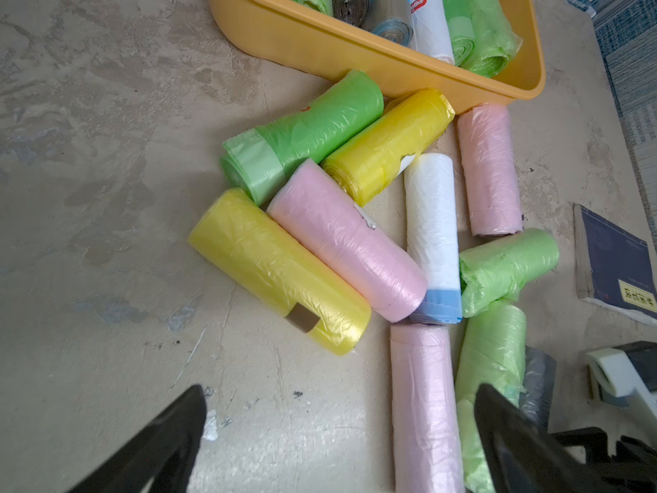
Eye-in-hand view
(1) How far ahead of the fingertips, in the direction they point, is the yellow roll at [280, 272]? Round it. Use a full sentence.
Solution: The fingertips would draw level with the yellow roll at [280, 272] after a forward move of 8 cm.
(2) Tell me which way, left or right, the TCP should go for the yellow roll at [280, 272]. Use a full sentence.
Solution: The side of the gripper that the yellow roll at [280, 272] is on is the left.
